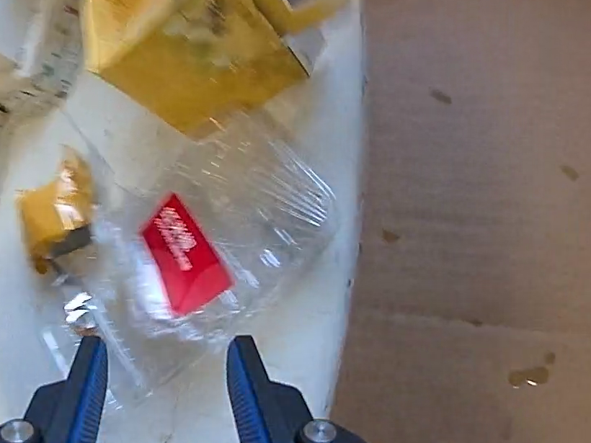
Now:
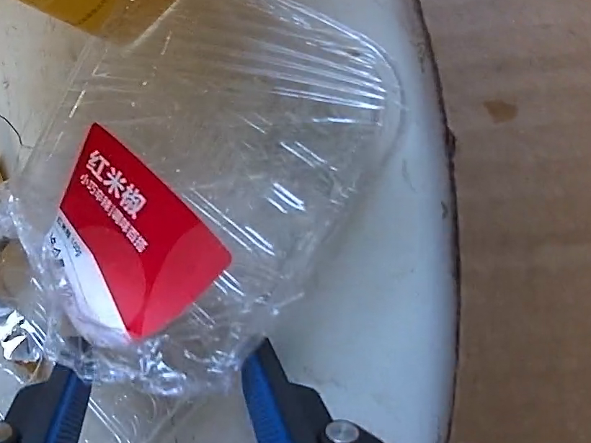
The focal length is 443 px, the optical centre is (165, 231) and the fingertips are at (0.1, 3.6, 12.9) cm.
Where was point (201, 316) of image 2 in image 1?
[210, 310]
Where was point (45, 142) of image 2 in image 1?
[134, 189]
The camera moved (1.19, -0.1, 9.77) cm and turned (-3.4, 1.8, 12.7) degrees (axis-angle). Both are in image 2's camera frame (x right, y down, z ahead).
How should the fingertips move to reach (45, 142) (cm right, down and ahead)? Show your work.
In image 1: (134, 189)
Lens distortion: small
Without the rotation = (134, 189) rotated by (3.4, -1.8, -12.7) degrees = (108, 172)
Shift in x = 108 - 45 = 63 px
Pixels from centre = 108 - 165 = -57 px
Depth = (focal length · move right - pixels from centre · move ahead) / shift = (443 · 1.19 - (-57) · 9.77) / 63 = (527.17 - (-556.89)) / 63 = 1084.06 / 63 = 17.2 cm
Right of the camera ≈ -4.8 cm
Down from the camera ≈ -3.6 cm
From the fingertips = (right, down, depth) - fingertips = (-4.8, -3.6, 17.2) - (0.1, 3.6, 12.9) = (-4.9, -7.2, 4.3) cm
Between the fingers? no
